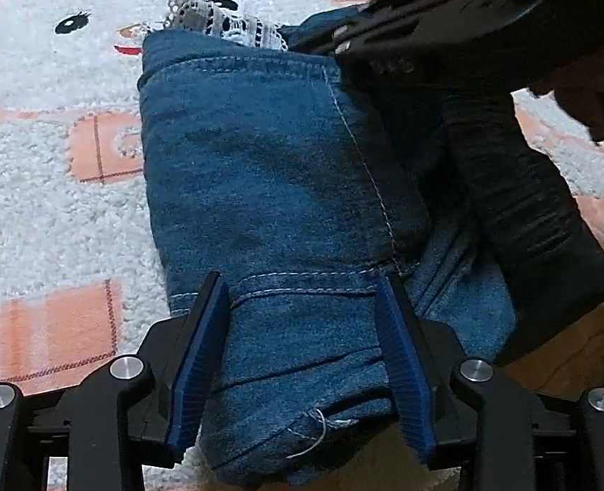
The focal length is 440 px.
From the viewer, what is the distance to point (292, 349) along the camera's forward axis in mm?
122

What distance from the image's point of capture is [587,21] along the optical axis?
0.081m

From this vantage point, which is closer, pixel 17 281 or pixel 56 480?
pixel 56 480

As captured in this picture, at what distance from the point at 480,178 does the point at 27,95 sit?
23.1 cm

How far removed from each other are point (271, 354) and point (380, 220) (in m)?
0.057

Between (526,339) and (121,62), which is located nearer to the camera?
(526,339)

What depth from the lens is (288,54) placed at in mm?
167

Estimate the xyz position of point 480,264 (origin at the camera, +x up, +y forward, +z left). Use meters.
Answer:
(-0.008, 0.143, -0.062)

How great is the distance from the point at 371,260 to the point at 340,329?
2.5cm

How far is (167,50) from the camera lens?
0.552 ft

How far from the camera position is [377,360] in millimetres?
122

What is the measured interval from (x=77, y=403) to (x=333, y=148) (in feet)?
0.379

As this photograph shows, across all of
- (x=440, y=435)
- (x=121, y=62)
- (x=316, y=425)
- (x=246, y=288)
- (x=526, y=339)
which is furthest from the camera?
(x=121, y=62)

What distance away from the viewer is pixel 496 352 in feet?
0.430

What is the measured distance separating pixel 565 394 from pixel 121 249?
203mm

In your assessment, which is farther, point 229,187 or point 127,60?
point 127,60

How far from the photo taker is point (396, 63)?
11.6cm

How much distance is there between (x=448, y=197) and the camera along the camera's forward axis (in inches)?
6.01

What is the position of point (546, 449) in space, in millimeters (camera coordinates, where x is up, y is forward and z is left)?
(-42, 70, -47)

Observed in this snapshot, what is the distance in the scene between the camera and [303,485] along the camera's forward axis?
13.3cm

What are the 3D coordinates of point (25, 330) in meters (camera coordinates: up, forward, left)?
(-0.033, 0.132, 0.097)

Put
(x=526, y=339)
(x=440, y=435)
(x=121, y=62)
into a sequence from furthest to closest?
(x=121, y=62), (x=526, y=339), (x=440, y=435)

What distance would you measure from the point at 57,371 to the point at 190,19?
0.169m
